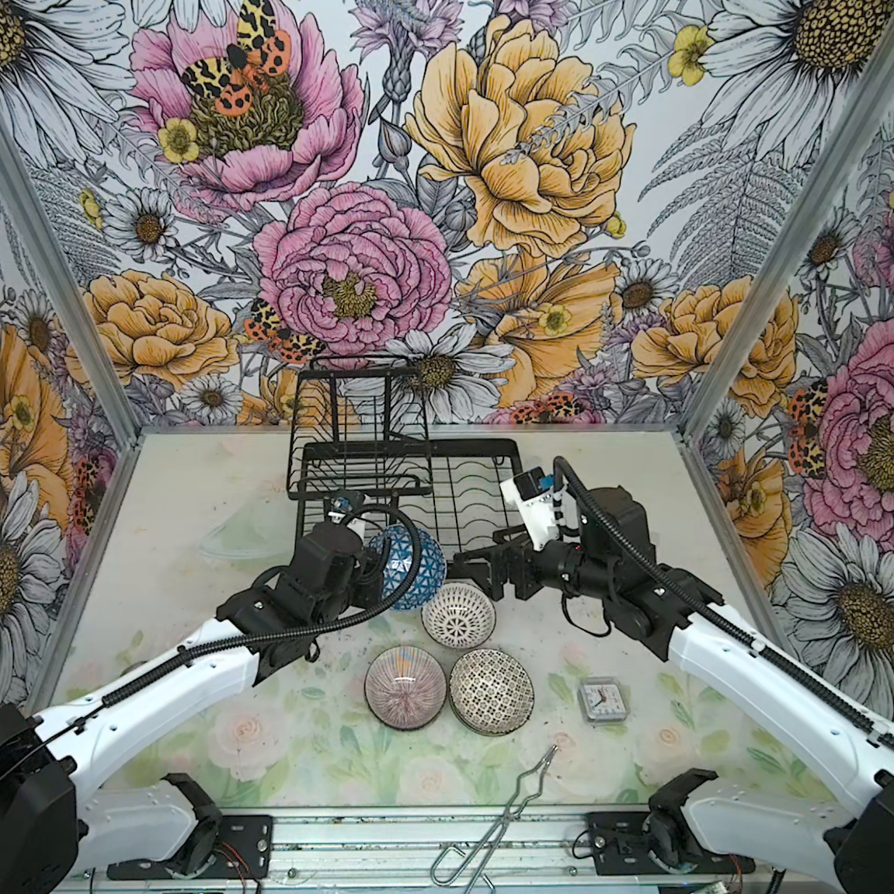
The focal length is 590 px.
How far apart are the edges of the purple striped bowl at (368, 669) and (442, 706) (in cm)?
11.6
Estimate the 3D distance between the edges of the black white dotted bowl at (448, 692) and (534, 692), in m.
0.120
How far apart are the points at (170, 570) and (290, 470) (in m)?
0.334
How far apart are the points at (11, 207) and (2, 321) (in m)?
0.171
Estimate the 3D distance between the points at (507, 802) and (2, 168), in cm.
112.9
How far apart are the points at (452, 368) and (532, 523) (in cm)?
54.4
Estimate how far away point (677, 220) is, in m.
0.945
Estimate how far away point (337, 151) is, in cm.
86.7
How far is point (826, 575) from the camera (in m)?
0.906
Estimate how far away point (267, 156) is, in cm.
87.0
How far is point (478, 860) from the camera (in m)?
0.750
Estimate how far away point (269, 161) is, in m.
0.876
